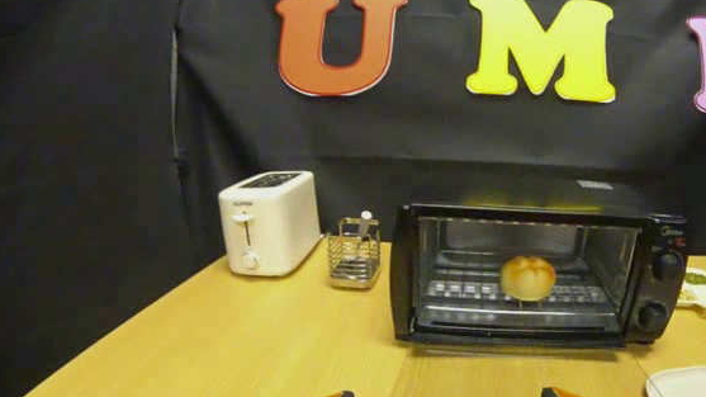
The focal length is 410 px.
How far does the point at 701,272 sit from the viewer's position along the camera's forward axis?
1.558ft

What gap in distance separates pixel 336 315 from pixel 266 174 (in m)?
0.367

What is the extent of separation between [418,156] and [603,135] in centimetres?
39.0

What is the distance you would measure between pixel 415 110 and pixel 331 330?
0.524 meters

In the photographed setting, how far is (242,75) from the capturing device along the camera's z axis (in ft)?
2.829

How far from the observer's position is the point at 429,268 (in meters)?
0.486

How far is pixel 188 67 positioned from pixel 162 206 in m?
0.361

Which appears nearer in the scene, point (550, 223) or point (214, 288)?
point (550, 223)

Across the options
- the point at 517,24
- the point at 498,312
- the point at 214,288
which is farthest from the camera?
the point at 517,24

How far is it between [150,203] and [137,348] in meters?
0.511

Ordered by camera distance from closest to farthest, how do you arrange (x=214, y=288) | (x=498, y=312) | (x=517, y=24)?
(x=498, y=312) → (x=214, y=288) → (x=517, y=24)

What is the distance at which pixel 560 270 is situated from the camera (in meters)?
0.491

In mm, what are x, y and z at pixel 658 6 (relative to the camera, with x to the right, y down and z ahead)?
(646, -527, 627)

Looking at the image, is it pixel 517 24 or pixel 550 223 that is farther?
pixel 517 24

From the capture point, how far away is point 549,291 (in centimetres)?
42.1

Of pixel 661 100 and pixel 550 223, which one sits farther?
pixel 661 100

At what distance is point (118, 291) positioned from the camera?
0.780m

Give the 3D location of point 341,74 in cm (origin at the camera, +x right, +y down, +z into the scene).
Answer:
(-3.5, -29.8, 82.8)

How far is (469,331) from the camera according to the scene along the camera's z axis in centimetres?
41.0

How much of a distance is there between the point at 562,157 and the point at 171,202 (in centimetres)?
88.1

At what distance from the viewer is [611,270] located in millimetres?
397

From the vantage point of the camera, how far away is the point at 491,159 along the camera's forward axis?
771 mm

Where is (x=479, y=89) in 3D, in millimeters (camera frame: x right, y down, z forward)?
(245, -254, 761)
